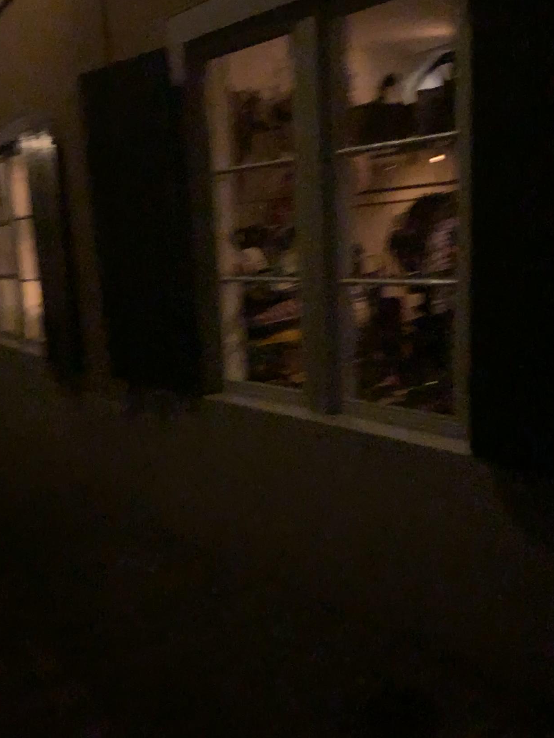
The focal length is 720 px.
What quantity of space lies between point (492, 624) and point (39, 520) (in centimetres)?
267

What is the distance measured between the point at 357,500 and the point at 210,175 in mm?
1534

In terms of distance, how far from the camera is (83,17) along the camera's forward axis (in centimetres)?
366

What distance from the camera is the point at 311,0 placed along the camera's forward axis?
2.55 metres

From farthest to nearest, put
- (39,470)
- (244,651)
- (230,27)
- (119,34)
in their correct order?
(39,470) → (119,34) → (230,27) → (244,651)

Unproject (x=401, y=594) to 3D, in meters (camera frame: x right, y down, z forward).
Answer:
(0.46, 0.83, 2.64)

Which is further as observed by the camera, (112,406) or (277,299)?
(112,406)

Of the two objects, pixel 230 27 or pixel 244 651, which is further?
pixel 230 27

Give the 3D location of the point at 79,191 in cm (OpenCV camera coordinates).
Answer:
(-113, -101, 407)

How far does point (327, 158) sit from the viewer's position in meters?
2.67

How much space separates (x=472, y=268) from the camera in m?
2.17

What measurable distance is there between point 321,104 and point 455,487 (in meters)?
1.46

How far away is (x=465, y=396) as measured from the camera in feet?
7.41

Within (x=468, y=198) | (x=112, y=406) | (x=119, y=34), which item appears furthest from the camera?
(x=112, y=406)

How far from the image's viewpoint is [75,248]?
430 cm

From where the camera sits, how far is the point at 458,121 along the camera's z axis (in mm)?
2230

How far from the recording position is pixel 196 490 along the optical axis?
348cm

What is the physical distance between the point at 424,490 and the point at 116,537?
6.22 ft

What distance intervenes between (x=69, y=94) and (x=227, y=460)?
2.26m

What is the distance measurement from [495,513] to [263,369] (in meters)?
1.48

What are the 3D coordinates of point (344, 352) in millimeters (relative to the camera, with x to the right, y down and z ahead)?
(260, -63, 2758)

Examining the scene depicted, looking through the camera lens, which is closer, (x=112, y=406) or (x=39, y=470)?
(x=112, y=406)

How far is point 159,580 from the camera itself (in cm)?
322
